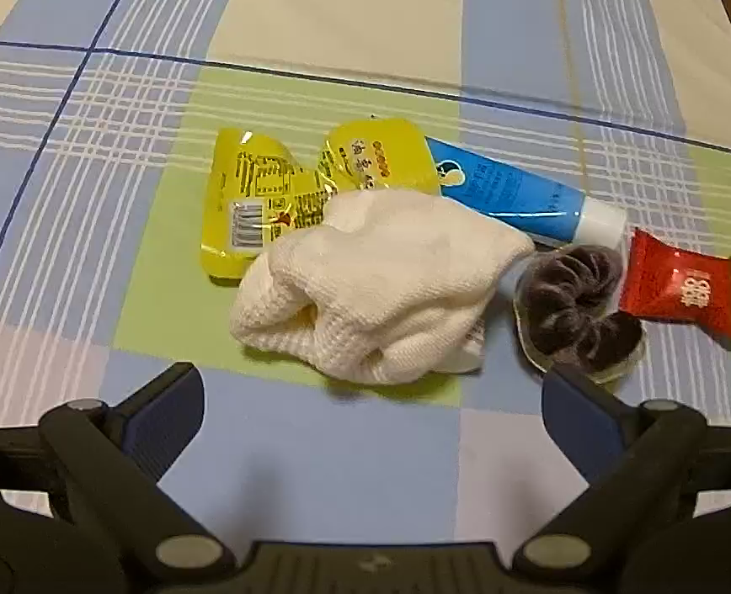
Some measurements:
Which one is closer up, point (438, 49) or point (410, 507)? point (410, 507)
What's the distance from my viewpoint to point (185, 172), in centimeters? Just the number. 29.5
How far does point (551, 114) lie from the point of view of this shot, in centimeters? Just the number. 33.7
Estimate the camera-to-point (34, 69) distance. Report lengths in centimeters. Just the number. 31.4
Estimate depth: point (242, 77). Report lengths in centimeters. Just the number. 32.6
